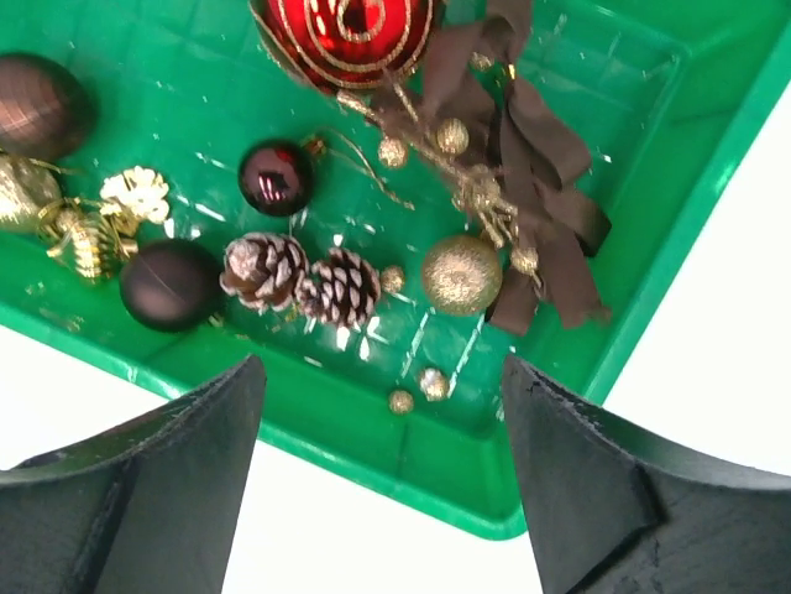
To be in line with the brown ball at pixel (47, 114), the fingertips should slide 6 inches to the left.
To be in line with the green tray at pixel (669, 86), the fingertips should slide 5 inches to the right.
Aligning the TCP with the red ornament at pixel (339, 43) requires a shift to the left.
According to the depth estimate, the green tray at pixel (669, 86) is 9 inches from the camera.
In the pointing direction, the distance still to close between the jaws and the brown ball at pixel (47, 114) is 5 inches.
